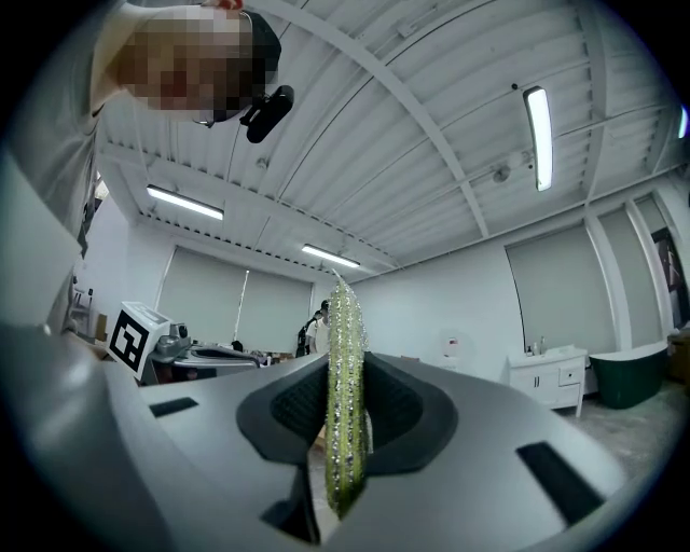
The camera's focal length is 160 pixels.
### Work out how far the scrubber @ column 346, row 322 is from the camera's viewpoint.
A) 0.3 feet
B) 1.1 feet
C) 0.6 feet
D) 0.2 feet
A

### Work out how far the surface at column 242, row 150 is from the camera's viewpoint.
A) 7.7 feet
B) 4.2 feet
B

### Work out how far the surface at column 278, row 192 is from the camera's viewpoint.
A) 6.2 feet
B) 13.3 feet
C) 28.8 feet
A

